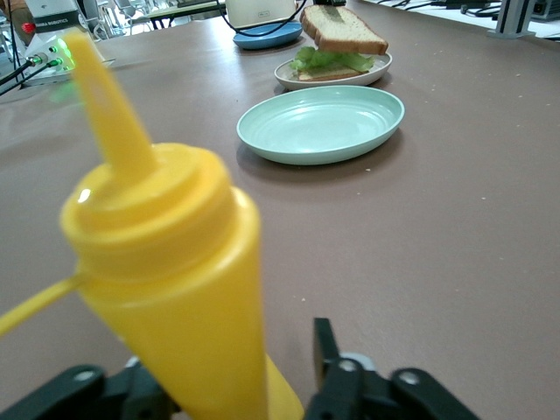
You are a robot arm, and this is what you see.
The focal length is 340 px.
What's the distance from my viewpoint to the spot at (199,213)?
66 mm.
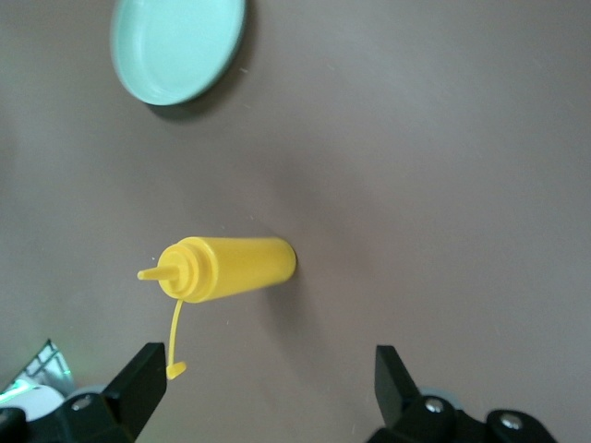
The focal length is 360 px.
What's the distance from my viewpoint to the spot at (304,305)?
365 mm.
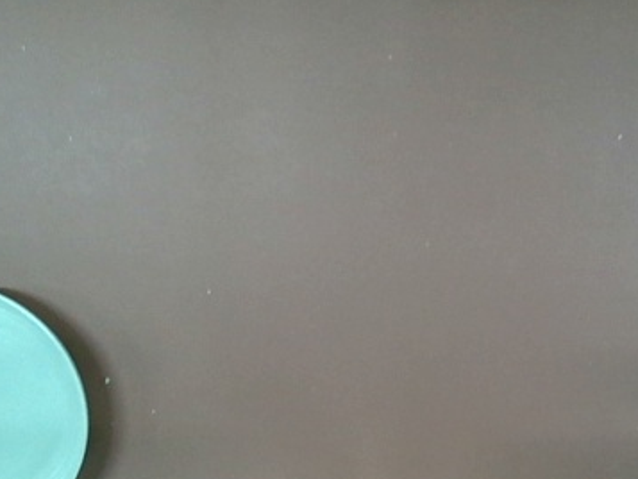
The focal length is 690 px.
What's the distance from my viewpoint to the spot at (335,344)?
511 mm.
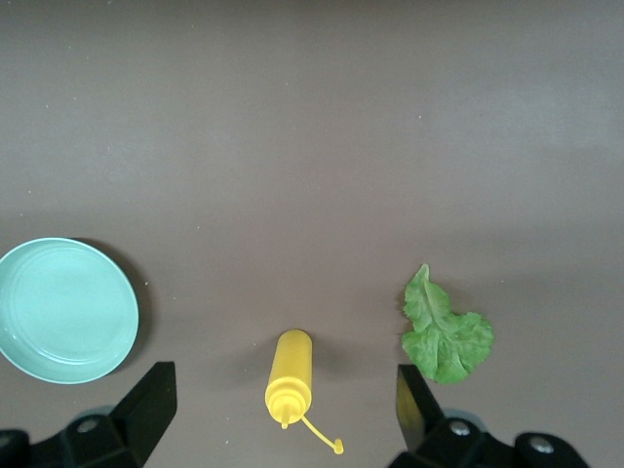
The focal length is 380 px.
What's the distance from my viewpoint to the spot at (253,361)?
522 mm.
